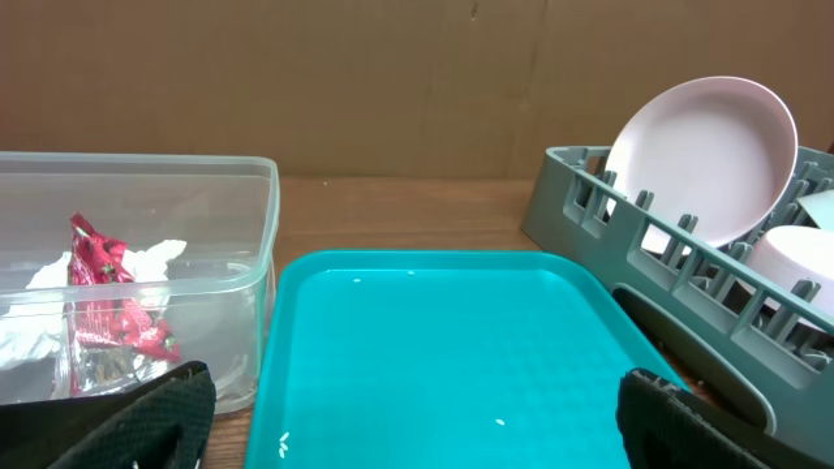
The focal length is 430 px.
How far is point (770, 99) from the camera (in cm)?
37.6
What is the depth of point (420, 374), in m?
0.31
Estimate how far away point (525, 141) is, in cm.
64.1
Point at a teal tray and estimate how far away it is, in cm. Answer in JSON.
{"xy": [452, 356], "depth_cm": 32.8}
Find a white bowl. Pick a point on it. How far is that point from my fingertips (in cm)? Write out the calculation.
Where the fingertips would meet: pixel (414, 385), depth ≈ 9.5 cm
White bowl: pixel (705, 145), depth ≈ 42.8 cm
Forward = object depth - fingertip depth = 42.8 - 9.5 = 33.3 cm
Right of the fingertips ≈ 29.4 cm
Down from the fingertips ≈ -12.7 cm
Distance = √(forward² + right² + down²) = √(33.3² + 29.4² + (-12.7)²) = 46.2 cm
